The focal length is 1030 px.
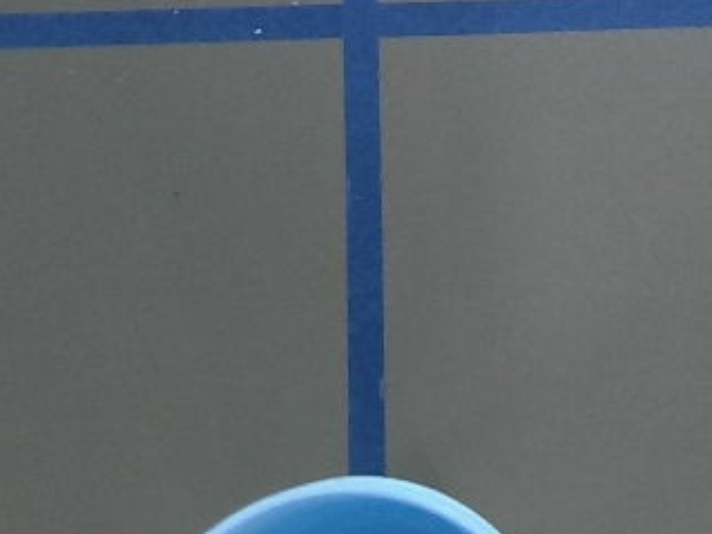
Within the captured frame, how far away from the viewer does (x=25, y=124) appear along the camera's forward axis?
0.971 ft

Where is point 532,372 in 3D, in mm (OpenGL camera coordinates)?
(48, -28, -275)

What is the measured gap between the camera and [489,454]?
0.27 metres

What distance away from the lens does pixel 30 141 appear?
295 mm

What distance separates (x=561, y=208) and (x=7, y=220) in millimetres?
152

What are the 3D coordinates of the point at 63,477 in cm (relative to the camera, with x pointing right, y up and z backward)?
(-7.7, -5.6, -28.5)

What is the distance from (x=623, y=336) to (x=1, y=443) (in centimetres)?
17.0

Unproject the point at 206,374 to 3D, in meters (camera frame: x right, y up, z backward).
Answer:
(-0.040, -0.029, -0.284)

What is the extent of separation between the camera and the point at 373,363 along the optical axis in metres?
0.28

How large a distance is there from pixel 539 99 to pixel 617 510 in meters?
0.11

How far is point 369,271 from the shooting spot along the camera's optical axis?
0.926 ft

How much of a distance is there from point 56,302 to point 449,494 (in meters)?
0.12

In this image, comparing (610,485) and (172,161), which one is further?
(172,161)

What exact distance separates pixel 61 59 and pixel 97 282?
0.06 m

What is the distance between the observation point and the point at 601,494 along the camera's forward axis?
0.888ft

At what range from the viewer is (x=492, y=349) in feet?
0.91

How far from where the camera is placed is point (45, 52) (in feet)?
0.97

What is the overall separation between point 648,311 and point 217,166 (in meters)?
0.12

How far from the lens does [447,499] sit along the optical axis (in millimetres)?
269
